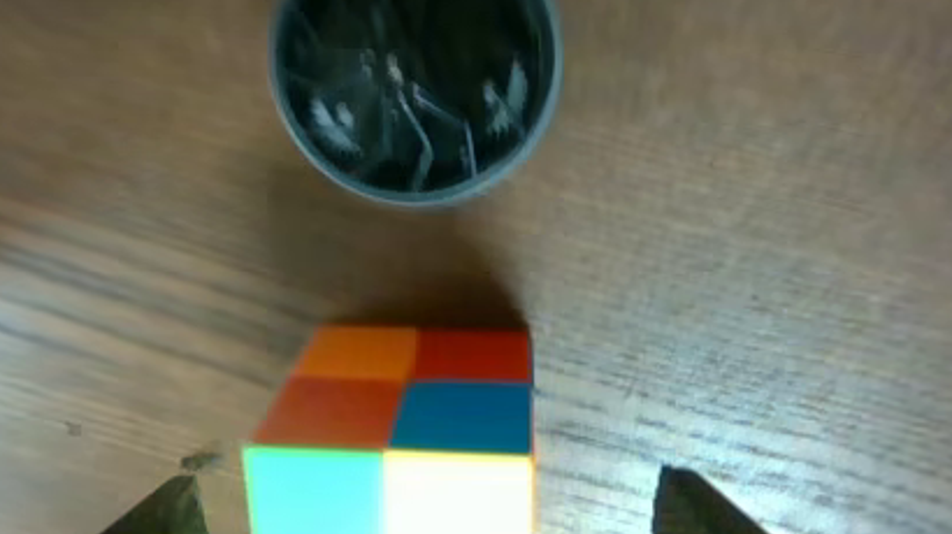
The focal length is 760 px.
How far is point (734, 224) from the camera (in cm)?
15.5
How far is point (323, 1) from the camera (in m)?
0.130
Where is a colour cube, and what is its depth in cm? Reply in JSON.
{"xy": [393, 444], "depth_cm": 13.3}
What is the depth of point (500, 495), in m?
0.130
